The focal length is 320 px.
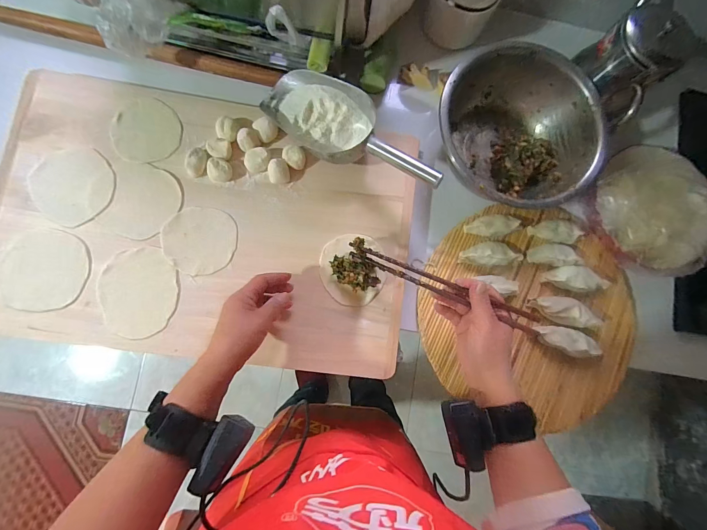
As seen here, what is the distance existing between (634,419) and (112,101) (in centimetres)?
188.6

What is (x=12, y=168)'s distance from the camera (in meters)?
0.43

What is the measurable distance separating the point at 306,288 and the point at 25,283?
359 millimetres

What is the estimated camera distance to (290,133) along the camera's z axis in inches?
17.59

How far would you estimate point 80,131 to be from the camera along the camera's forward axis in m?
0.44

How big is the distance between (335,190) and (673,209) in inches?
19.96

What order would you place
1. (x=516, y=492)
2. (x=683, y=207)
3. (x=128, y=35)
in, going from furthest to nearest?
1. (x=683, y=207)
2. (x=128, y=35)
3. (x=516, y=492)

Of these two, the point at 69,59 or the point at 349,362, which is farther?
the point at 69,59

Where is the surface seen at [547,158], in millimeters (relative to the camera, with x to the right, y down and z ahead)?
(297, -163, 490)

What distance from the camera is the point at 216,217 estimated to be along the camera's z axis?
1.472 feet

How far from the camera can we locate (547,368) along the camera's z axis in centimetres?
48.0

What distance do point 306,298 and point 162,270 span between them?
0.20 meters

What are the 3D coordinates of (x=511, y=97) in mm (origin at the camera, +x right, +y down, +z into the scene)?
(255, -271, 516)

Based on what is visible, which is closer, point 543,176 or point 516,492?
point 516,492

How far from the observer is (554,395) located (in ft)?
1.55

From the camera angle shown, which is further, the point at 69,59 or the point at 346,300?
the point at 69,59

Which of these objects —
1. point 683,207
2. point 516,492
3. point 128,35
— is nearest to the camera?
point 516,492

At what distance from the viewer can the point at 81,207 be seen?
1.410 ft

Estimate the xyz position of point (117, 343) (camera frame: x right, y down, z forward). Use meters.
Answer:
(-0.307, 0.103, 0.418)

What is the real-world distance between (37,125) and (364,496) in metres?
0.61

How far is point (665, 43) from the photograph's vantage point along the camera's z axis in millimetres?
432

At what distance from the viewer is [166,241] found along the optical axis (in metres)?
0.44

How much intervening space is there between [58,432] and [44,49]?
1.15 metres
